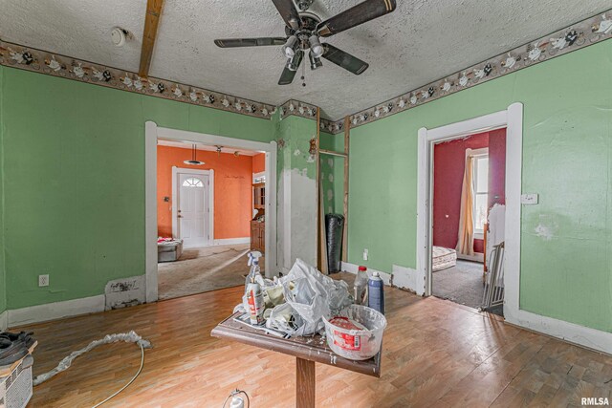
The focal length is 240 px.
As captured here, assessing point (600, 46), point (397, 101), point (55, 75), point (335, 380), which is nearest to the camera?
point (335, 380)

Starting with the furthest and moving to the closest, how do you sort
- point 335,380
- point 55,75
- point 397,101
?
point 397,101
point 55,75
point 335,380

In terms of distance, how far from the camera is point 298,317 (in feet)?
3.28

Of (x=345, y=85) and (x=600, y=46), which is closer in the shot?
(x=600, y=46)

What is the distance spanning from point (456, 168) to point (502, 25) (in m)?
4.03

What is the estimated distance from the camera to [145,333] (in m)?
2.20

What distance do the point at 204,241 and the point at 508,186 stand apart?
22.4ft

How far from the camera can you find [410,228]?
3260 mm

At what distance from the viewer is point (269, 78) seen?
9.75ft

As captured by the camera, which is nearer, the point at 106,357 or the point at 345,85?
the point at 106,357

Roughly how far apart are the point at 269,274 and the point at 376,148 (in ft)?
8.55

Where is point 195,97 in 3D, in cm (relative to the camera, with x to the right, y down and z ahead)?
(-148, -142, 321)

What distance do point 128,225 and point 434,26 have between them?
3732 millimetres

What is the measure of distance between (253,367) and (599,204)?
3031mm

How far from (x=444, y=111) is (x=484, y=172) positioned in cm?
343

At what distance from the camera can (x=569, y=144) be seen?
2.08 meters

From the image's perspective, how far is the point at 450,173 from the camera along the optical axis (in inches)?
222

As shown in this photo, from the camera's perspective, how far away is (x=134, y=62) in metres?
2.63

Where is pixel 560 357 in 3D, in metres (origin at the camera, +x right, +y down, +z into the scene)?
(1.97, 1.19, 1.85)

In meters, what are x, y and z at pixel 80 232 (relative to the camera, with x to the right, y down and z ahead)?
(-2.45, 0.31, 2.61)

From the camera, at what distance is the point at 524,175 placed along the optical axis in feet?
7.59

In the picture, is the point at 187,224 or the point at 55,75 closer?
the point at 55,75

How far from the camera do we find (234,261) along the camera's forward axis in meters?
5.09
